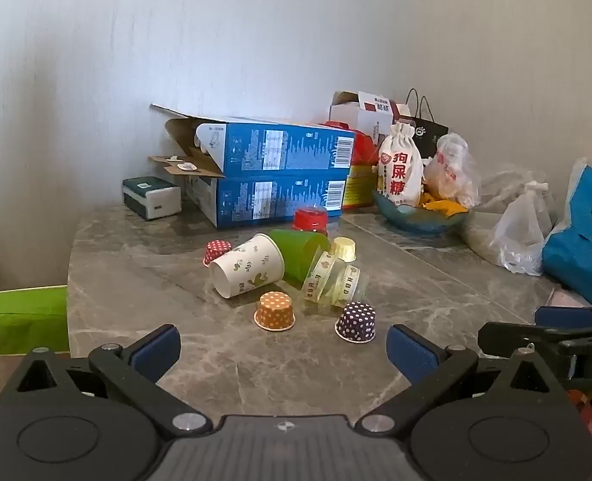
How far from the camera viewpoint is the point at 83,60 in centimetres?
52.7

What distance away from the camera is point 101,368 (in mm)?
70

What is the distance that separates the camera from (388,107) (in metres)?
0.956

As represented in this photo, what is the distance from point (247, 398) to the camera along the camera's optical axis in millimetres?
269

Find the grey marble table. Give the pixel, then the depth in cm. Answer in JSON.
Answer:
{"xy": [240, 370], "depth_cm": 30.2}

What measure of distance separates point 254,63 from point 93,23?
1.476ft

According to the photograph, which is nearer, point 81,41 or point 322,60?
point 81,41

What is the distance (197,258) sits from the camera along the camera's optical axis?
50.4cm

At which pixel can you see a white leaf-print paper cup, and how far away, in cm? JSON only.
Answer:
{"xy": [247, 264], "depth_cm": 40.2}

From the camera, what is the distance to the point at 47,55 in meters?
0.466

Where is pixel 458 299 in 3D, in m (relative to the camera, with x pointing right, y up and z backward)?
(0.269, -0.094, -0.473)

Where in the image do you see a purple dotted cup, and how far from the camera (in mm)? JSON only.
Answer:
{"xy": [356, 321], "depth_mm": 356}

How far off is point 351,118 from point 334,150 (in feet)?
0.940

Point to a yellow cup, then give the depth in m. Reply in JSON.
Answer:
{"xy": [345, 248], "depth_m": 0.549}

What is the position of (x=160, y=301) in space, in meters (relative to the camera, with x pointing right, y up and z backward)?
(-0.177, -0.079, -0.388)

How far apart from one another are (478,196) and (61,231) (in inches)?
40.34

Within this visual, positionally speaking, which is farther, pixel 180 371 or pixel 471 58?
pixel 471 58

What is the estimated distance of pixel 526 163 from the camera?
2.697 ft

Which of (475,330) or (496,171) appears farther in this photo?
(496,171)

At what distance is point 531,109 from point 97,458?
46.17 inches

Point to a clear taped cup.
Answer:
(334,282)

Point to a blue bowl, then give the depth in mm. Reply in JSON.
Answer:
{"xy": [419, 212], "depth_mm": 657}

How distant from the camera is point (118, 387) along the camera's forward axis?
64 mm
